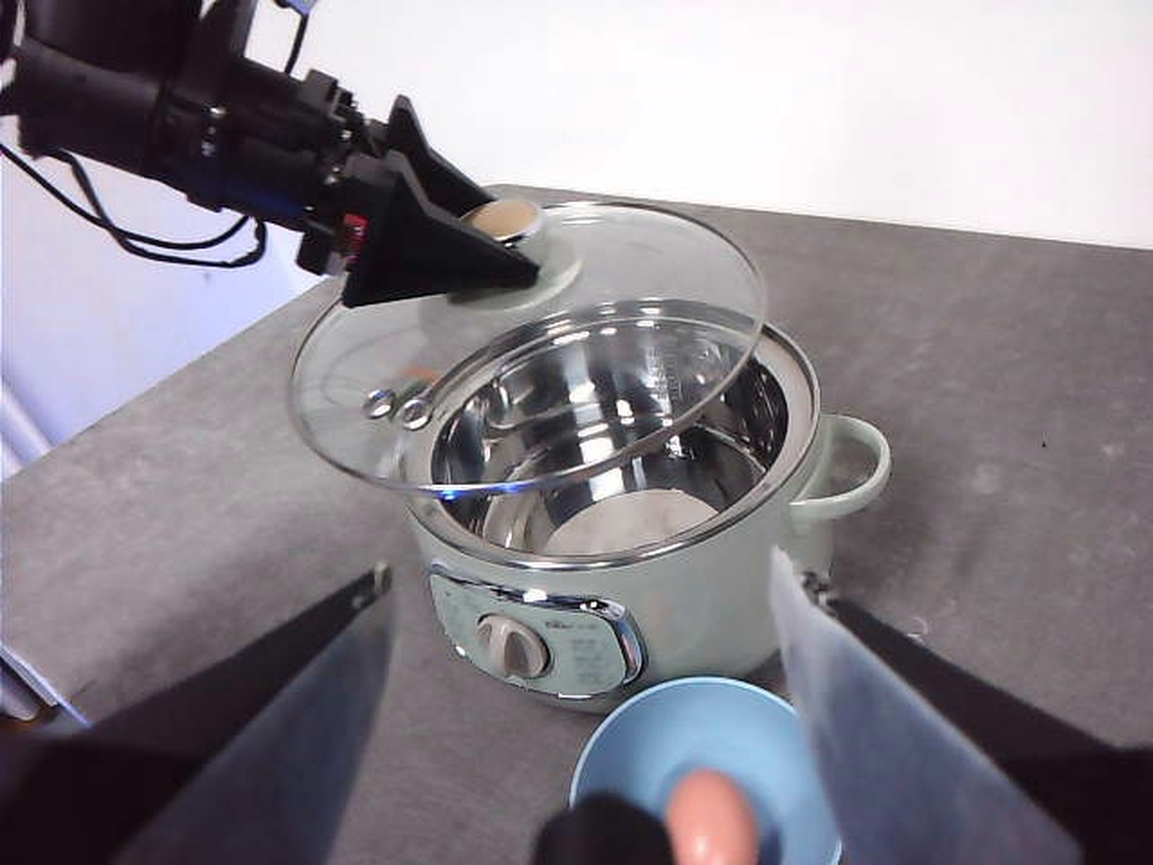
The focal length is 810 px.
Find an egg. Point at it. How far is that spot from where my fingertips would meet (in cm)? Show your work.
Where the fingertips would meet: at (590, 586), depth ≈ 13.4 cm
Egg: at (714, 817), depth ≈ 36.4 cm
Forward = object depth - fingertip depth = 36.4 - 13.4 = 23.0 cm
Right of the fingertips ≈ 5.5 cm
Down from the fingertips ≈ 14.7 cm
Total distance = √(forward² + right² + down²) = √(23.0² + 5.5² + 14.7²) = 27.8 cm
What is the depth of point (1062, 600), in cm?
46.0
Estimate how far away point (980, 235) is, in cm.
78.2
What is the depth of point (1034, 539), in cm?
49.6
